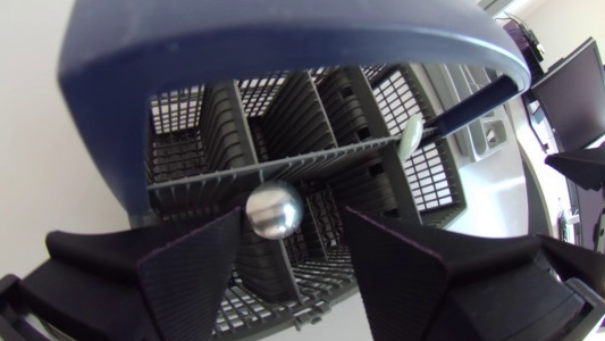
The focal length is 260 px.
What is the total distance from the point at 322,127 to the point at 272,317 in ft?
0.420

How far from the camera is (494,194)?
1.488ft

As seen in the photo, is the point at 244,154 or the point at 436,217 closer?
the point at 244,154

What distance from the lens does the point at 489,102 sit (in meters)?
0.148

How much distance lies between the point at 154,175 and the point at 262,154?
106 millimetres

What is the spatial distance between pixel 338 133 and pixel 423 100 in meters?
0.087

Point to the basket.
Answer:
(279, 30)

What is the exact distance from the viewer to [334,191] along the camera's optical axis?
0.249 meters

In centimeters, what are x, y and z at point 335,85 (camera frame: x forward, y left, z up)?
(21.4, -2.9, 7.3)

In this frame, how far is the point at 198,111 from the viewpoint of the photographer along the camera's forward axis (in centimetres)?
20.4

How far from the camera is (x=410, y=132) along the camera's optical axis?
0.574 feet

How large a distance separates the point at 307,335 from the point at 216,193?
172mm

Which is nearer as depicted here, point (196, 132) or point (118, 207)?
point (118, 207)

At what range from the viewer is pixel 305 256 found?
23.6cm

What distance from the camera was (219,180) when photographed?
12.9 centimetres

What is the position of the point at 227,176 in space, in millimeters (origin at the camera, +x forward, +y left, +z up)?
(128, 38, -4)

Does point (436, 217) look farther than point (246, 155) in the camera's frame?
Yes

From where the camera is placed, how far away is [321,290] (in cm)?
14.2
